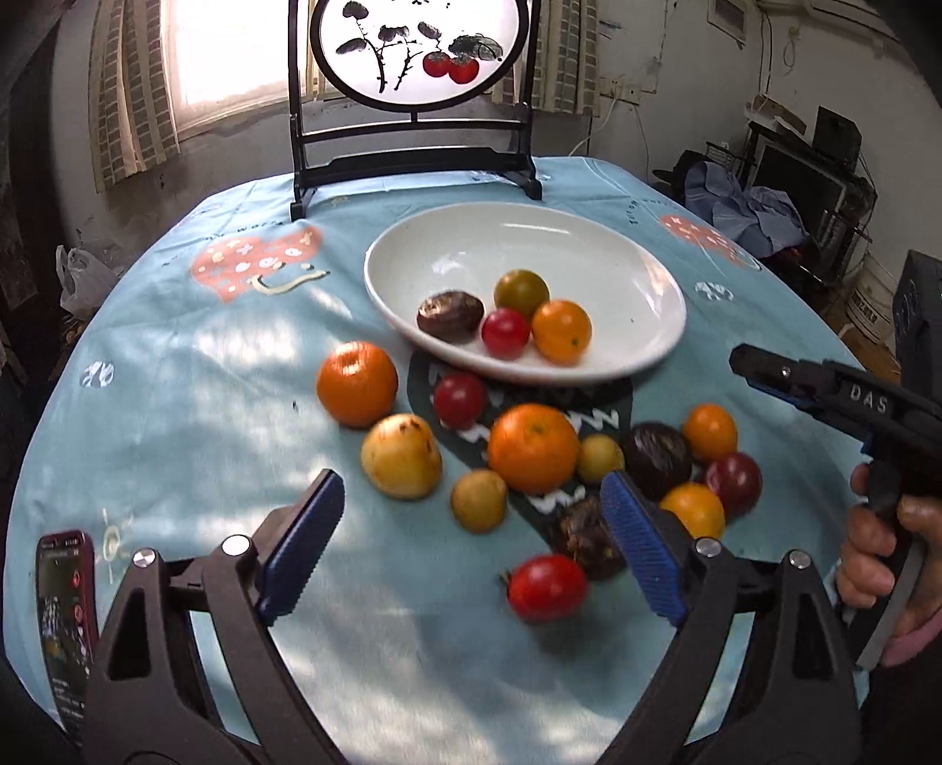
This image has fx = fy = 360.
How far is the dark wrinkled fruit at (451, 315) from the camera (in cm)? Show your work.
Physical size: about 4.0 cm
Opposite edges: (421, 304), (478, 325)
Apparent size = sqrt((478 - 421)^2 + (325 - 304)^2) = 61 px
Depth = focal length * physical size / apparent size = 360 * 4.0 / 61 = 23.6 cm
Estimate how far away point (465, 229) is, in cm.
34.4
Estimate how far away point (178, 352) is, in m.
0.222
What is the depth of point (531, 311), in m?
0.233
